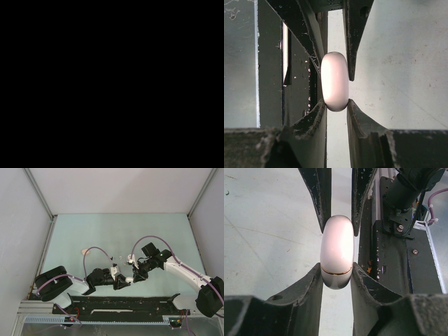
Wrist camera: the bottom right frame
* **the charging case @ <337, 251> span:** 0.053 m.
* **breadth of the charging case @ <337, 251>:** 0.022 m.
* **the charging case @ <337, 251> distance from lens:** 0.103 m.
